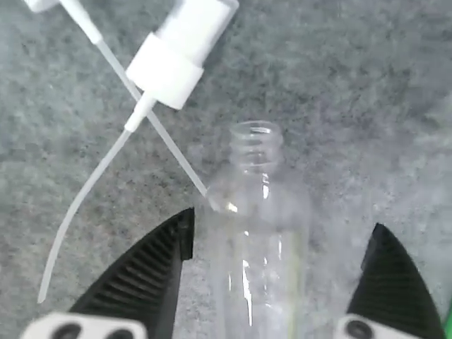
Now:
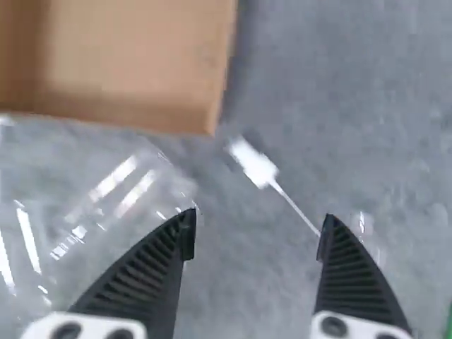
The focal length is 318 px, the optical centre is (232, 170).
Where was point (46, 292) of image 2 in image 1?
out of view
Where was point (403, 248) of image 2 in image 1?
[350, 186]
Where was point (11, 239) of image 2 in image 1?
out of view
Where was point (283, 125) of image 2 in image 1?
out of view
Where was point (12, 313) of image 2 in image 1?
out of view
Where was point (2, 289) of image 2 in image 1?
out of view
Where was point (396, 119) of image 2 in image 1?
out of view
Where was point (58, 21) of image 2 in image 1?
out of view
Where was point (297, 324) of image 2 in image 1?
hidden
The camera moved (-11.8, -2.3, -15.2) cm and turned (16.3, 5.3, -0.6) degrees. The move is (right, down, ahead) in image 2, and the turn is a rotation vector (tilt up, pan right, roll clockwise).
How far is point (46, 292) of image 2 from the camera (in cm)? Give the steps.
Match in image 1: out of view, so can't triangulate
Estimated depth ≈ 27.1 cm
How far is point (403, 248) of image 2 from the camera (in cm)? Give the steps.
Match in image 1: (350, 186)
Lens distortion: small
Corrected for the turn = (350, 186) rotated by (-16.3, -5.3, 0.6) degrees = (322, 280)
Disparity in x = 322 - 403 = -81 px
Pixels from centre = 322 - 232 = 90 px
Depth = (focal length * move right - pixels from centre * move ahead) / disparity = (318 * (-11.8) - 90 * (-15.2)) / (-81) = (-3752.4 - (-1368)) / (-81) = -2384.4 / (-81) = 29.4 cm
